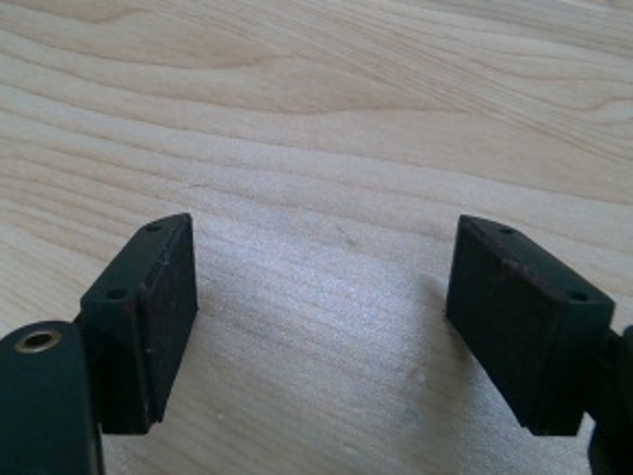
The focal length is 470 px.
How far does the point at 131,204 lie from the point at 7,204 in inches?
1.24

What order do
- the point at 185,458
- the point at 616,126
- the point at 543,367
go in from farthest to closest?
the point at 616,126 → the point at 185,458 → the point at 543,367

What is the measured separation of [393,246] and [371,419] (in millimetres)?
40

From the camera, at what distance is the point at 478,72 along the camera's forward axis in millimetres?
147

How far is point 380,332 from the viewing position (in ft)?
0.343

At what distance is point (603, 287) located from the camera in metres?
0.114

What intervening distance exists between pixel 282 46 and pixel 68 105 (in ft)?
0.219

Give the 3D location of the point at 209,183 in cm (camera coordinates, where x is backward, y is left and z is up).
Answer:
(-12.1, 2.8, 1.4)

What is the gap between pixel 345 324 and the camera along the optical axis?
0.105m

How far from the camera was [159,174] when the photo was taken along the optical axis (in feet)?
0.397

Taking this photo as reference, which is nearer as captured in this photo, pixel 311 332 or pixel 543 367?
pixel 543 367

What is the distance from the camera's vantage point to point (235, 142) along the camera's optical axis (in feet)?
0.419

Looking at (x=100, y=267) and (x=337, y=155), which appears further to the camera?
(x=337, y=155)

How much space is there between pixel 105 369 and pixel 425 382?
6.5 centimetres

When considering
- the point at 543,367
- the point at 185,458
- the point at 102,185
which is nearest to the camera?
the point at 543,367

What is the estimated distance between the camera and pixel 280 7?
0.157m

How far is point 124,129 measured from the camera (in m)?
0.128

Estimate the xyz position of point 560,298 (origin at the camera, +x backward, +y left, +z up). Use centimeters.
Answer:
(-6.5, -3.3, -0.8)

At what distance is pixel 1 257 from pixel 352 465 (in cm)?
9.2

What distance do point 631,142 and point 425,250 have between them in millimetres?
72

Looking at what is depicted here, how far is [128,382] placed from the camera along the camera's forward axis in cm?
6.5

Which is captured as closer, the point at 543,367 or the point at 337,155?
the point at 543,367

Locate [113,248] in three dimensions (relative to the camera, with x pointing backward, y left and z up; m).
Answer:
(-0.110, 0.049, -0.003)
